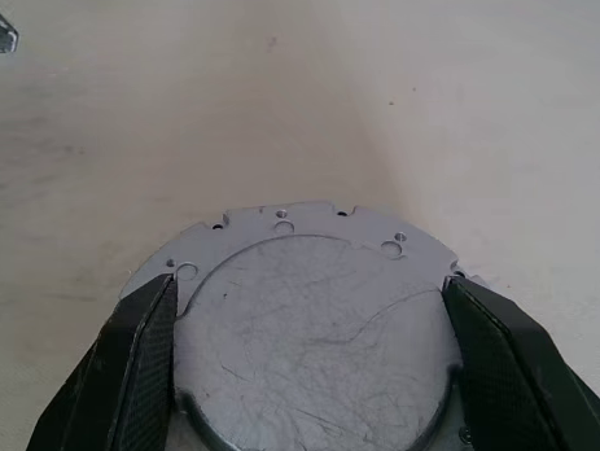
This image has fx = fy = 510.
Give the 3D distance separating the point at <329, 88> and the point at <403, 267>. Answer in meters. The estimated distance from the point at <403, 267> to the point at <329, 88> is 0.101 meters.
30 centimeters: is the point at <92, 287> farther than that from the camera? no
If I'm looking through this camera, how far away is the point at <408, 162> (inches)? From the lens, the point at <408, 162> is about 6.6 inches away.
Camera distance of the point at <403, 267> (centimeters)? In this image, the depth of the point at <403, 267> is roughly 11.1 centimeters.
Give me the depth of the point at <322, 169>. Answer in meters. The z-distance from the camera to the point at <322, 169> is 0.163 meters.
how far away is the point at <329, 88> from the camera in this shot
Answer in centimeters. The distance between the lens and the point at <329, 88> is 19.2 centimeters.
